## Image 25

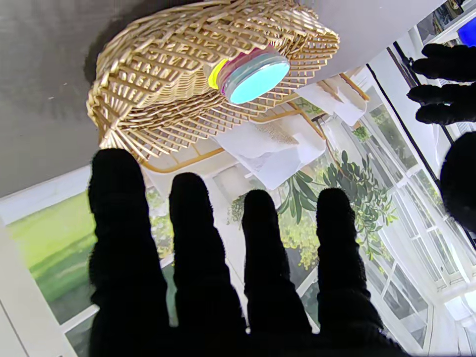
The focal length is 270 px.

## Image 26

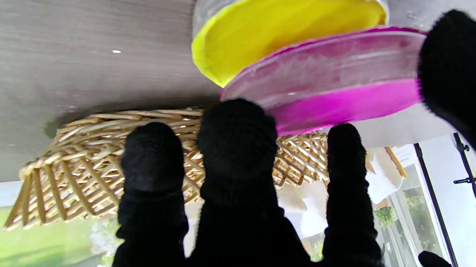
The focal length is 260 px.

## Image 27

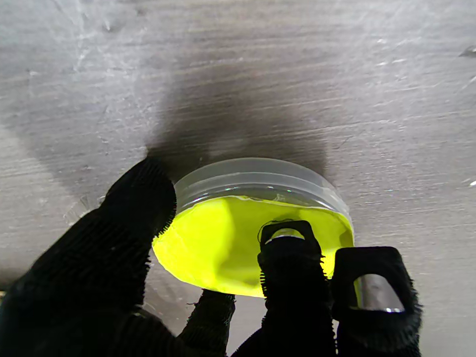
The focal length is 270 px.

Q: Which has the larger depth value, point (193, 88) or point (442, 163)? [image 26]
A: point (442, 163)
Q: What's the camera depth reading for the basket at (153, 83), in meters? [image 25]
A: 0.226
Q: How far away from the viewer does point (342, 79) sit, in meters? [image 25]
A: 1.062
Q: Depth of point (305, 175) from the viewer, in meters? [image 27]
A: 0.095
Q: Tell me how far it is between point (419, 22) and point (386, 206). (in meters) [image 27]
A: 0.074
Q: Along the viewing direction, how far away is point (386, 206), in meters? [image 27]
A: 0.116
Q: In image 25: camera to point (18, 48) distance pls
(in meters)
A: 0.208
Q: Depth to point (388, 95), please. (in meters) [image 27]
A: 0.079
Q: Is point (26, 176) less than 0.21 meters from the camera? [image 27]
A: yes
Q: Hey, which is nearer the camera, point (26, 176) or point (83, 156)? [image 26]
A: point (83, 156)
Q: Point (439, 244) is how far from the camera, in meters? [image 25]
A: 1.088
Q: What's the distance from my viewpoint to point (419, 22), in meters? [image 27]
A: 0.065
